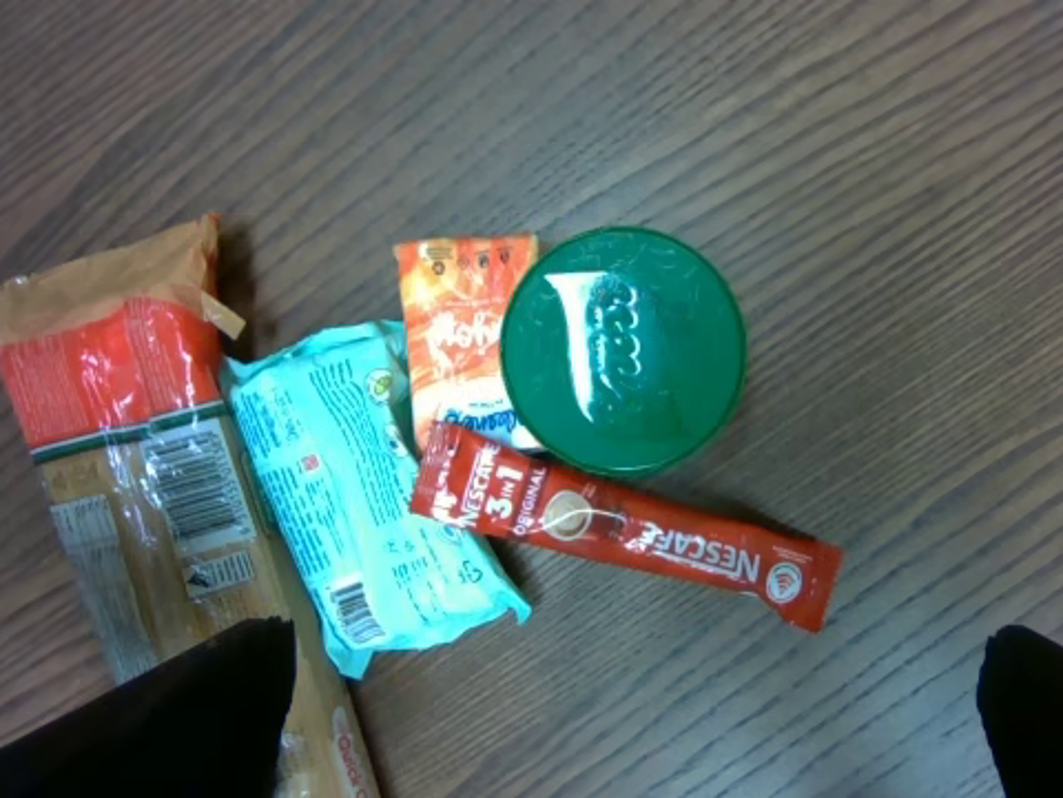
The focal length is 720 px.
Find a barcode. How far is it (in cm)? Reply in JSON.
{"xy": [359, 623], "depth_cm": 26.4}
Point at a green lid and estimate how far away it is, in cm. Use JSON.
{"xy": [625, 329], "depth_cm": 18.8}
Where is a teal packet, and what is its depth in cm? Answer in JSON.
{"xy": [408, 584], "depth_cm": 26.1}
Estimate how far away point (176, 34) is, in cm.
27.4
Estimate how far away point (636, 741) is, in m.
0.283
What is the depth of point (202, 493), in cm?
25.0
